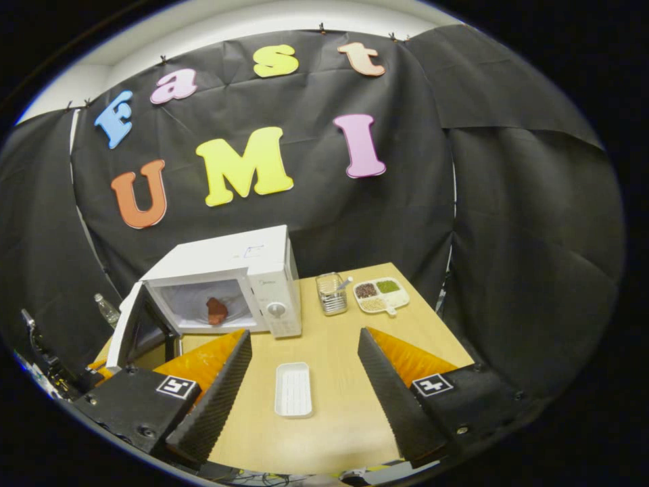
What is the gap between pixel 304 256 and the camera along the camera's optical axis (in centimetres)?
91.2

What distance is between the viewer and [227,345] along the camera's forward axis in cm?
10.9

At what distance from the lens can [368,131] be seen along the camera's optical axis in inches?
29.79

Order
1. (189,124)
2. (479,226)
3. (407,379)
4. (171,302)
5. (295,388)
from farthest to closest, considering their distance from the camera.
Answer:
(479,226)
(189,124)
(171,302)
(295,388)
(407,379)

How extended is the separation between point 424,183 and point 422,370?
37.76 inches

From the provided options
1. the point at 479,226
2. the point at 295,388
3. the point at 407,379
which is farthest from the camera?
the point at 479,226

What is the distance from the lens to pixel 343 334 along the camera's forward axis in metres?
0.536

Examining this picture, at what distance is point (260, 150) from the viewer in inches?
29.46

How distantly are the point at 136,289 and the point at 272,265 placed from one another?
0.404 meters

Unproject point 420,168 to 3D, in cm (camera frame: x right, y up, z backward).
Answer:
(43.8, 37.4, -84.1)

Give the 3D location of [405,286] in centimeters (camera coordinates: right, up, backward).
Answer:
(28.6, -16.6, -70.4)

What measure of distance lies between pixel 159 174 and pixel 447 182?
129.7 cm

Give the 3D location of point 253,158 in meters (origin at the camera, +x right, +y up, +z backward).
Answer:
(-0.270, 0.383, -0.754)

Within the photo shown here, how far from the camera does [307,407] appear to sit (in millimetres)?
313

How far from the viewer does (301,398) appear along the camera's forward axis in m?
0.338

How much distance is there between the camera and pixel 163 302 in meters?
0.471

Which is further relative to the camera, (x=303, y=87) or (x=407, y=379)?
(x=303, y=87)

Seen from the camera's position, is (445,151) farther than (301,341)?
Yes

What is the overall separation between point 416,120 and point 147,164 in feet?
3.939

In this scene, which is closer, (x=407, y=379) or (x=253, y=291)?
(x=407, y=379)

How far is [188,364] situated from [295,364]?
17.04 inches

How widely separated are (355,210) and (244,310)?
60.3 centimetres

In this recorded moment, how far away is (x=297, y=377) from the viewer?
396mm
